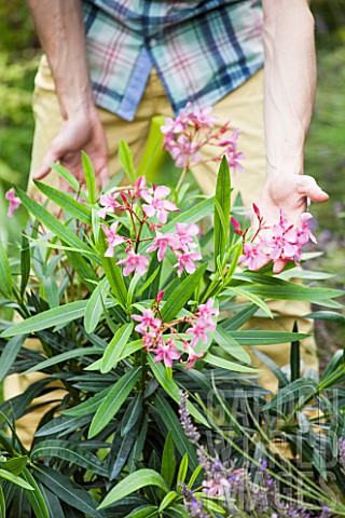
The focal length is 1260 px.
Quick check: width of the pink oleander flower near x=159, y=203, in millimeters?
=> ~42 millimeters
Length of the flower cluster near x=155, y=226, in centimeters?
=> ~13.5 centimeters
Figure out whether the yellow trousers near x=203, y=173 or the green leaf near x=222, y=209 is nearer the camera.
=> the green leaf
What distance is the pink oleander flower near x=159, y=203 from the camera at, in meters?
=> ~1.432 meters
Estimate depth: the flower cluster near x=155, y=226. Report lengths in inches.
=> ~55.9 inches
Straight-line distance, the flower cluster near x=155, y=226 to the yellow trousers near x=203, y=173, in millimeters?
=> ~630 millimeters
